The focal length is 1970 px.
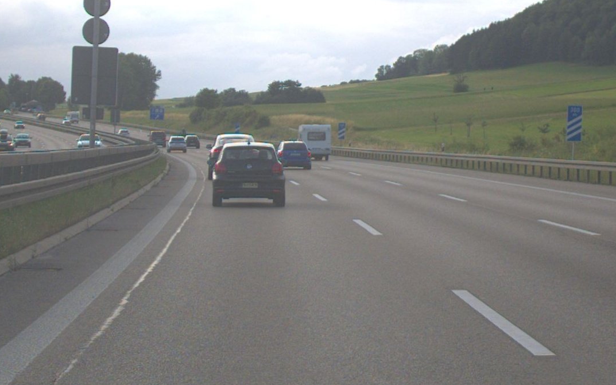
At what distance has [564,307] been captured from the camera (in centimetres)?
1830

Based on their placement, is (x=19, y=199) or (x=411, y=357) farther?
(x=19, y=199)

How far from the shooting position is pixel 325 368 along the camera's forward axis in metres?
13.2

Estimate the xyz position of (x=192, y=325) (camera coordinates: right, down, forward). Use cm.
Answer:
(-96, 109, 1632)

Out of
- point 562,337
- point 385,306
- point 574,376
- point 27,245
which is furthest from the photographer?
point 27,245

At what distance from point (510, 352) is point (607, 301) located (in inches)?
194

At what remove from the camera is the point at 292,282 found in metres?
21.2

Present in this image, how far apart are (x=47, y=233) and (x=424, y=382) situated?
569 inches

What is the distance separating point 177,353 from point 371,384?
2151mm

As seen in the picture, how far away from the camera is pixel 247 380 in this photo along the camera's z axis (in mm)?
12611

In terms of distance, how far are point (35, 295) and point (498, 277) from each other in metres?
5.69

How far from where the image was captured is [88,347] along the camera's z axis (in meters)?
14.5

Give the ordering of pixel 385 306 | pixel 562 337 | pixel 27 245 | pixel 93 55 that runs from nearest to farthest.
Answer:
pixel 562 337, pixel 385 306, pixel 27 245, pixel 93 55

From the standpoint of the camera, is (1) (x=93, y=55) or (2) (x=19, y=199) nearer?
(2) (x=19, y=199)

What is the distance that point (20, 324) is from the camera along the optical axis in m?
16.2

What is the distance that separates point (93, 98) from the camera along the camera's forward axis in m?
54.3

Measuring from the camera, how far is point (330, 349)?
14457 millimetres

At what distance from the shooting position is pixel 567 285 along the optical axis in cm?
2100

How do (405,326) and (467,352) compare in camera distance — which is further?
(405,326)

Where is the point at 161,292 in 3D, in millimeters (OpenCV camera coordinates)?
(-1459, 987, 19517)

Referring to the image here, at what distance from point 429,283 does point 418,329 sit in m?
5.05

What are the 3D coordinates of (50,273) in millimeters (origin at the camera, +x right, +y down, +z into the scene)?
(-2888, 900, 22044)

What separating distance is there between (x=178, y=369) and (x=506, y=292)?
23.8ft
